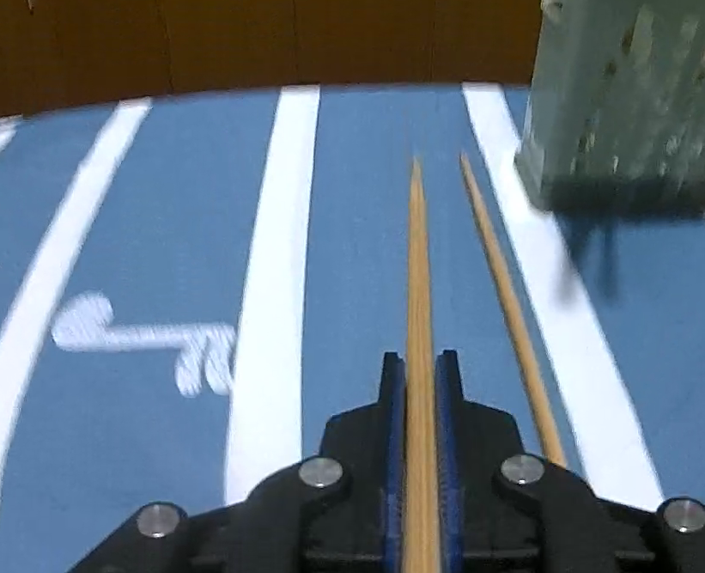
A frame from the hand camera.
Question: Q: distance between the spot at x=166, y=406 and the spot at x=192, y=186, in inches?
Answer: 5.7 in

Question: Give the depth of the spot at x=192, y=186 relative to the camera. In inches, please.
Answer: 11.8 in

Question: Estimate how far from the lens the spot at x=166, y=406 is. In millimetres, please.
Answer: 204 mm

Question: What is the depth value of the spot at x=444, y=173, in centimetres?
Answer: 29.7 cm

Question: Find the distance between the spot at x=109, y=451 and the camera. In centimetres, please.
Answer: 19.0 cm

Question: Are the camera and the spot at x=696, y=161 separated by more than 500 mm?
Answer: no

